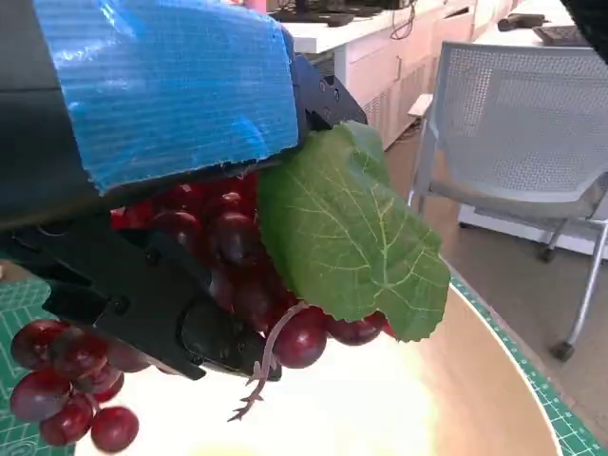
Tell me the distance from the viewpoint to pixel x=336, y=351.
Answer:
Estimated at 0.278 m.
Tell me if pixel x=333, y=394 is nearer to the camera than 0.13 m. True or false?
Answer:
False
